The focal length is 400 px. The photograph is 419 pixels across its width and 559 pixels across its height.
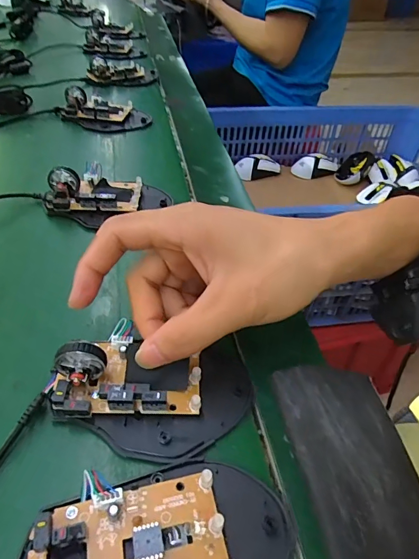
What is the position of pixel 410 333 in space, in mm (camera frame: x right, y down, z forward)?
(128, 34, 253)

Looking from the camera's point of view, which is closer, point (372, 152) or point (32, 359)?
point (32, 359)

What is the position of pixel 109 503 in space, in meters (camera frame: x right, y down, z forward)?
(-0.042, 0.095, 0.169)

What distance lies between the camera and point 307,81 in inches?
37.72

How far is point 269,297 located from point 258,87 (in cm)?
92.3

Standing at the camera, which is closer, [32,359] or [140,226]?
[140,226]

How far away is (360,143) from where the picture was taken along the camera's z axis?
0.982m

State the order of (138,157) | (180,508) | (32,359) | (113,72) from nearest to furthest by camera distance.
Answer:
(180,508), (32,359), (138,157), (113,72)

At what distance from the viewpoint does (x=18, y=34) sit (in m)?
0.734

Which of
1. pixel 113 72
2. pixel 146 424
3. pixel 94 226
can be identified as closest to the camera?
pixel 146 424

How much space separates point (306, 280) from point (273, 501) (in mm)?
106

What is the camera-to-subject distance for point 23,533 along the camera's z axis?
0.170 metres

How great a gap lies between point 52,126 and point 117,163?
129mm

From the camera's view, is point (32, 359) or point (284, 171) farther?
point (284, 171)

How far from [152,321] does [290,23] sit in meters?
0.847

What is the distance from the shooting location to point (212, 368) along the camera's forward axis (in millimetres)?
246

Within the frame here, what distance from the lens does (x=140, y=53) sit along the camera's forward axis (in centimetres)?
69.0

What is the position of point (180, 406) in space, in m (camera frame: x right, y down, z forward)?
(-0.016, 0.068, 0.212)

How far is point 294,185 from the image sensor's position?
932 millimetres

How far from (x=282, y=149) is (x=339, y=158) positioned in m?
0.155

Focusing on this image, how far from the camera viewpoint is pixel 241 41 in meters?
0.935

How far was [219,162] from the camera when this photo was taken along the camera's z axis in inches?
16.14

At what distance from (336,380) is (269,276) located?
0.086 meters
